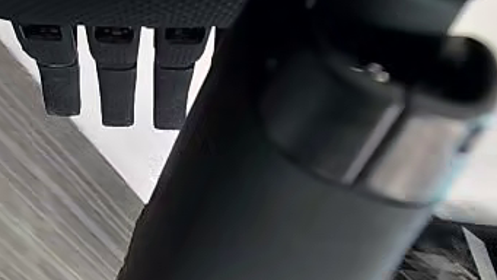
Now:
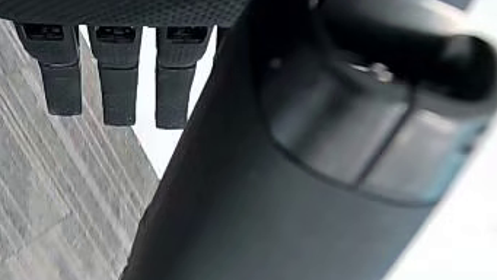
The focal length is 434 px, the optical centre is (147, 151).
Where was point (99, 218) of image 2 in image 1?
[12, 160]
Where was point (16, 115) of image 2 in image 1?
out of view
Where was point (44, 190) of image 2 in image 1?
out of view
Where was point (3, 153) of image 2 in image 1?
out of view
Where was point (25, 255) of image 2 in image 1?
out of view
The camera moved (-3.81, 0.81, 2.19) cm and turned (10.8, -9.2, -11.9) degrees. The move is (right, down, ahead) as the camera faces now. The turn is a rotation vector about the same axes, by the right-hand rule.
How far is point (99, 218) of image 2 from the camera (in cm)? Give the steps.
In image 1: (12, 160)
Lens distortion: small
Corrected for the turn = (12, 160) rotated by (-10.8, 9.2, 11.9) degrees = (76, 220)
Shift in x = 76 − 99 = -23 px
Pixels from centre = 76 − 147 = -71 px
Depth = (focal length × move right − pixels from centre × move ahead) / shift = (434 × (-3.81) − (-71) × 2.19) / (-23) = (-1653.54 − (-155.49)) / (-23) = -1498.05 / (-23) = 65.1 cm
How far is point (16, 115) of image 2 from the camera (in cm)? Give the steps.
In image 1: out of view, so can't triangulate
Estimated depth ≈ 60.9 cm
